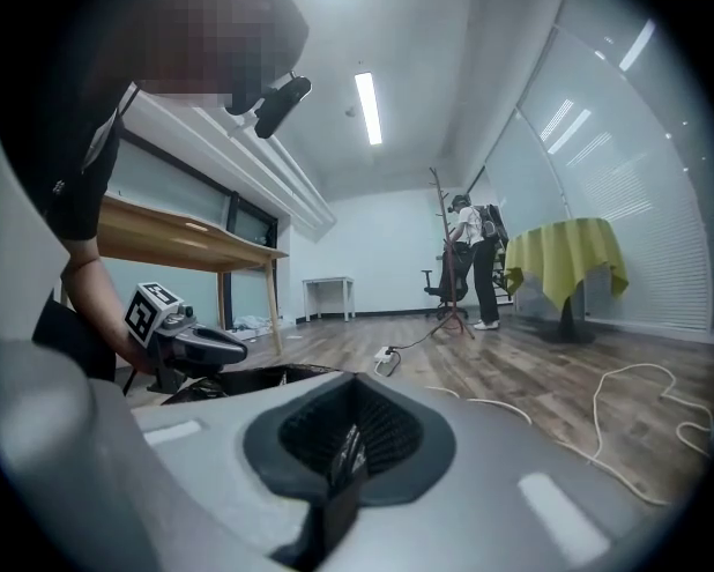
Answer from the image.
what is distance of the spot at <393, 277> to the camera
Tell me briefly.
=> The spot at <393, 277> sits about 3.28 meters away.
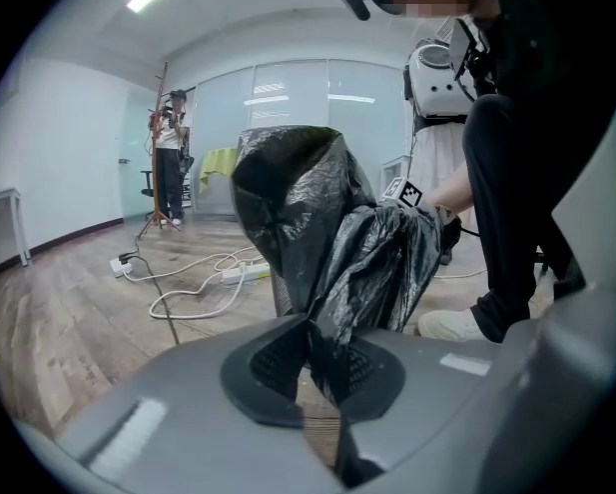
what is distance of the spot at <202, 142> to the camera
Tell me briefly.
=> The spot at <202, 142> sits about 1.86 meters away.
